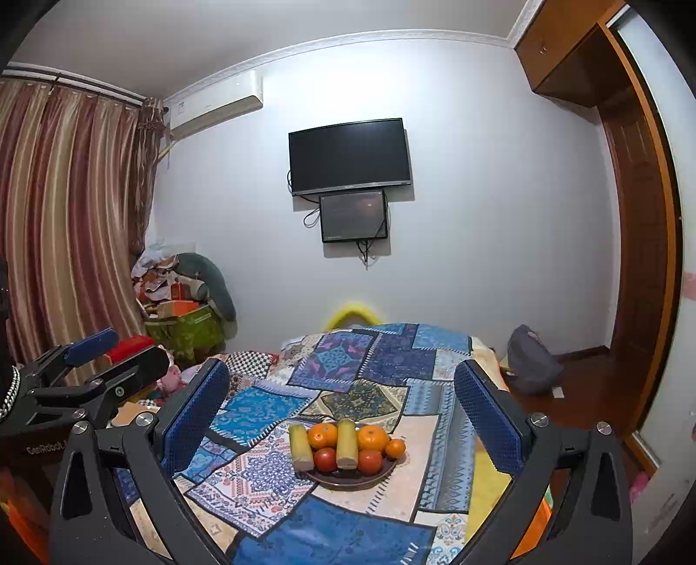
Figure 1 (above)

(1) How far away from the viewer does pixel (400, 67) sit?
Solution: 4 feet
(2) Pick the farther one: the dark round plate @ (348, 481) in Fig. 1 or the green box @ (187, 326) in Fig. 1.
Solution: the green box
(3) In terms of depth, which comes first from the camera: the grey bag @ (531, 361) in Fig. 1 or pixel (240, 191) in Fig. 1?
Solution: the grey bag @ (531, 361) in Fig. 1
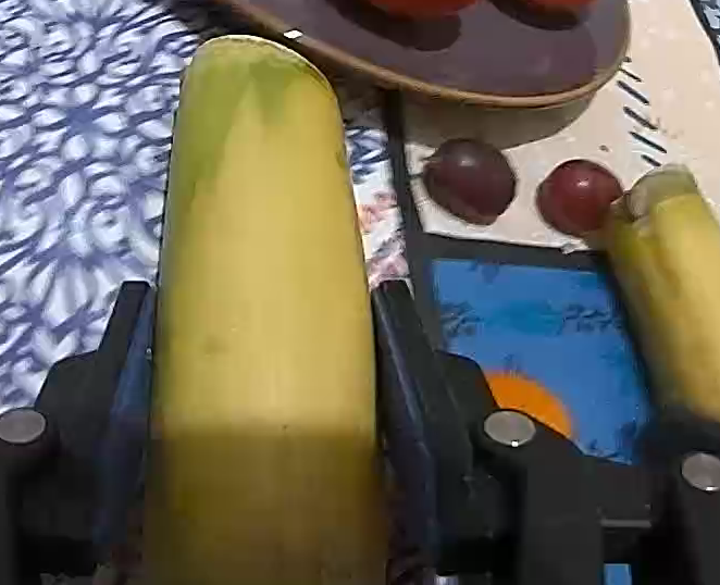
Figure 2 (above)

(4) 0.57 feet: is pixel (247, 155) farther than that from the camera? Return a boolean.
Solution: false
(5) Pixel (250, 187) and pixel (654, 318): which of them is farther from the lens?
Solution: pixel (654, 318)
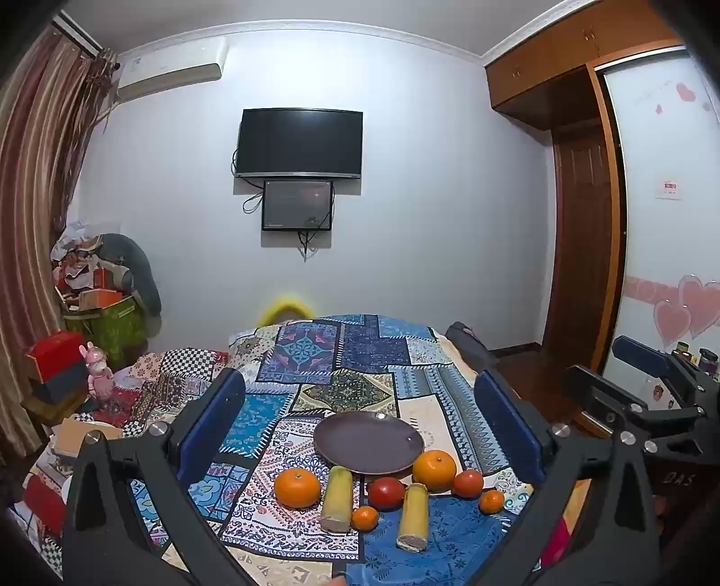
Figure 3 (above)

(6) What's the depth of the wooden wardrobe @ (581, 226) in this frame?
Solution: 5 feet
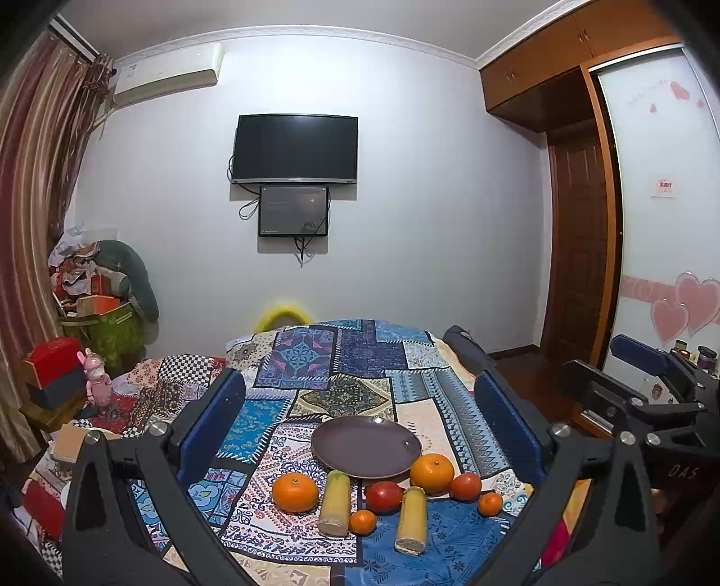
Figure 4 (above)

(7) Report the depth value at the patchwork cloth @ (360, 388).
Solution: 2 feet
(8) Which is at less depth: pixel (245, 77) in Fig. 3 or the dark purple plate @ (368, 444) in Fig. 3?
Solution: the dark purple plate @ (368, 444) in Fig. 3
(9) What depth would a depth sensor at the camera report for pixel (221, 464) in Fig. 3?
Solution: 1 foot
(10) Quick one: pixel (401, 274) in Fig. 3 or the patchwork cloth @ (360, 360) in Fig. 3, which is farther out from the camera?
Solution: pixel (401, 274) in Fig. 3
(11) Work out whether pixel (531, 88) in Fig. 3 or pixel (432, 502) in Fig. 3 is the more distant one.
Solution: pixel (531, 88) in Fig. 3
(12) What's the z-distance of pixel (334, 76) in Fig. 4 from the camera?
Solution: 5 feet
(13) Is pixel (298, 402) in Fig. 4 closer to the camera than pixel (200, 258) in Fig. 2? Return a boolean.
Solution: false
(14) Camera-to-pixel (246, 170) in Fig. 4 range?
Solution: 4 feet
